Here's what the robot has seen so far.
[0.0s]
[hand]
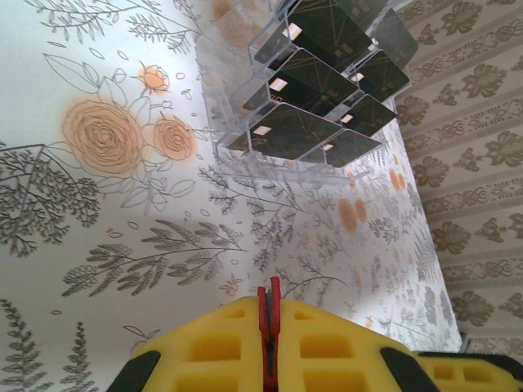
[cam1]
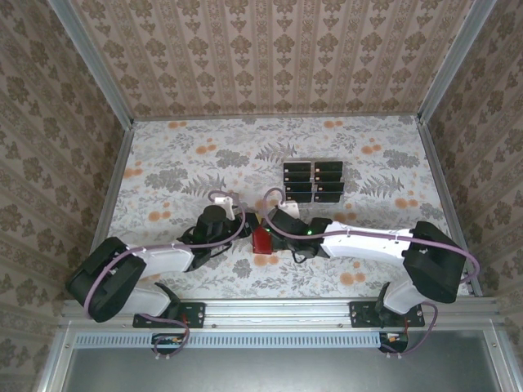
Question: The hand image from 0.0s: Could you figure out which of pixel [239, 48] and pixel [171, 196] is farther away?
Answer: pixel [239, 48]

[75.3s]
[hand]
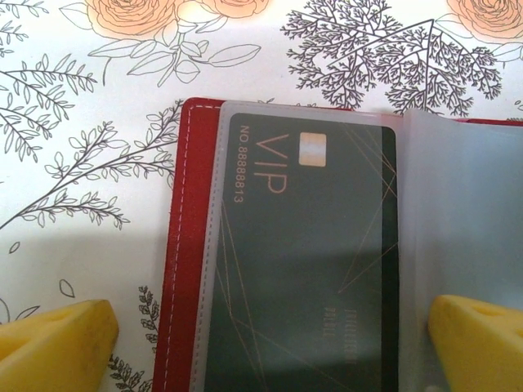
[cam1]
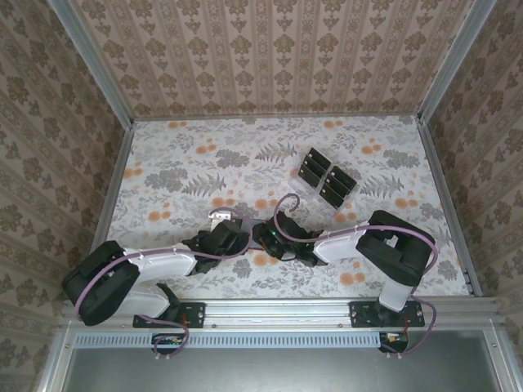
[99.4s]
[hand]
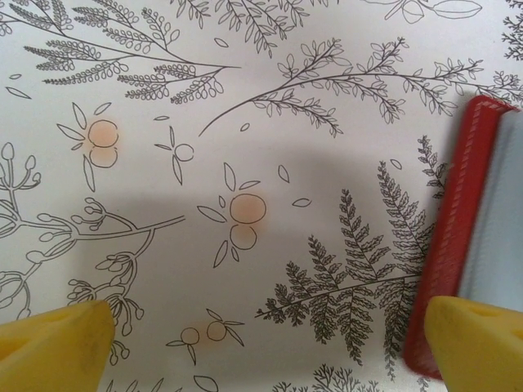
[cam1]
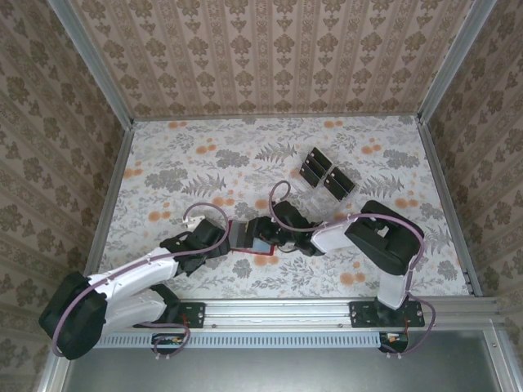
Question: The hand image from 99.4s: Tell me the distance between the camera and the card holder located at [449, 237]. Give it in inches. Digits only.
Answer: 4.5

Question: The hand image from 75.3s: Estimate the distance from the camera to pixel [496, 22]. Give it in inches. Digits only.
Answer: 5.1

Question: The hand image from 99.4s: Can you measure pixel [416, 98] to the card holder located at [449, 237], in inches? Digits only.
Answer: 2.1

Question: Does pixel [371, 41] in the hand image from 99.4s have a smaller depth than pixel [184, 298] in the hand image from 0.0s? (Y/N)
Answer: Y.

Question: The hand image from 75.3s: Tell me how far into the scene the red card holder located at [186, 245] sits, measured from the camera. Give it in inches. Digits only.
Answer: 3.7

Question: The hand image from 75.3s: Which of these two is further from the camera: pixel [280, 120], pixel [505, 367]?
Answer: pixel [280, 120]

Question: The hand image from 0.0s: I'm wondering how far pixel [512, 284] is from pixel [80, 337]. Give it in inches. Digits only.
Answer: 27.4

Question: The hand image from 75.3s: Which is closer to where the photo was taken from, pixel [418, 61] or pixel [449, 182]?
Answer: pixel [449, 182]

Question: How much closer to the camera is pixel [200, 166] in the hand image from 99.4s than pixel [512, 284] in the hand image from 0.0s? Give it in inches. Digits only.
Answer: 18.0

